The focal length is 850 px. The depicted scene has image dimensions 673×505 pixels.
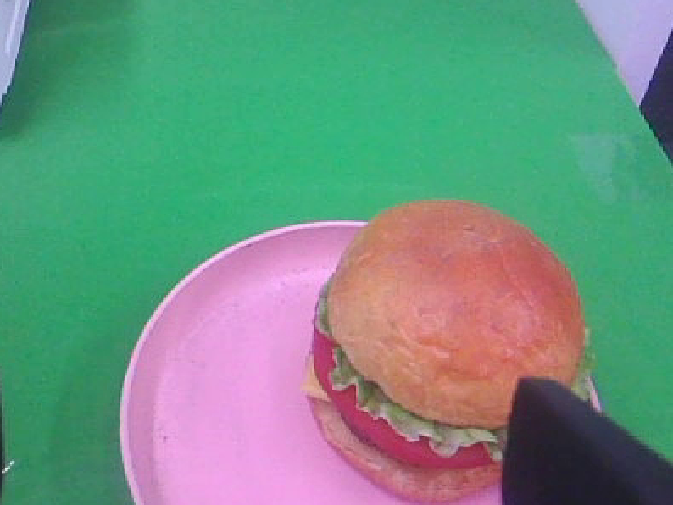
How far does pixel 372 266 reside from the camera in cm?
29.9

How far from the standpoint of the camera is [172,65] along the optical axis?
0.561 metres

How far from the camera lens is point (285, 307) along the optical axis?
420 mm

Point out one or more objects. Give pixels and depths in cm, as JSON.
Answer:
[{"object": "burger", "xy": [451, 341], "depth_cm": 28.5}]

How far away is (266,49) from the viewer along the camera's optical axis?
0.576m

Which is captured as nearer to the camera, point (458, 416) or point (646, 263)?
point (458, 416)

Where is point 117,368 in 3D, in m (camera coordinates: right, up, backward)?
(-0.105, -0.056, -0.401)

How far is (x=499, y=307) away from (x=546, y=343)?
1.9 centimetres

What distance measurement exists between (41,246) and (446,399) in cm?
25.9

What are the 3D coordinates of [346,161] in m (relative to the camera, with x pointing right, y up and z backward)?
(0.006, 0.054, -0.506)

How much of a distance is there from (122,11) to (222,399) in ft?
1.114

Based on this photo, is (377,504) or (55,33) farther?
(55,33)

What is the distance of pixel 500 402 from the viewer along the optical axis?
0.943ft

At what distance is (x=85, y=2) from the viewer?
60.5 cm

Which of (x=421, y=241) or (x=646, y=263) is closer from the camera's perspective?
(x=421, y=241)

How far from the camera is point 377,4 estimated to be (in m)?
0.617

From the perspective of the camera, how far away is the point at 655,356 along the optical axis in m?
0.425

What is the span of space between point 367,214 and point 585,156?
5.56 inches
